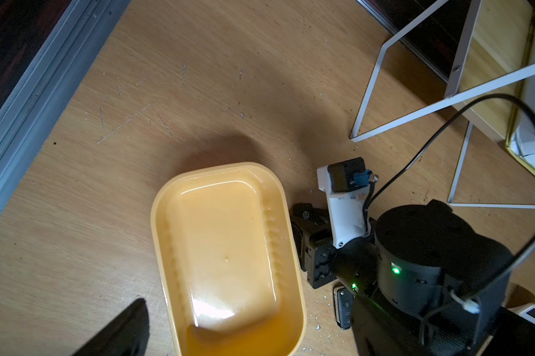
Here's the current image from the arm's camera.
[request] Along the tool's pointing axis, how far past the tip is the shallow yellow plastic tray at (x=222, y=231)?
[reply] 19.7 cm
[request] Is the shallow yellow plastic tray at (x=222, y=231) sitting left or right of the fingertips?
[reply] left
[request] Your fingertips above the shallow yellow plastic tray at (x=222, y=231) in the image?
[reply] no
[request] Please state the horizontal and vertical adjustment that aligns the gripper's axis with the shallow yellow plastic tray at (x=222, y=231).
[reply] 3.8 cm left / 11.2 cm down
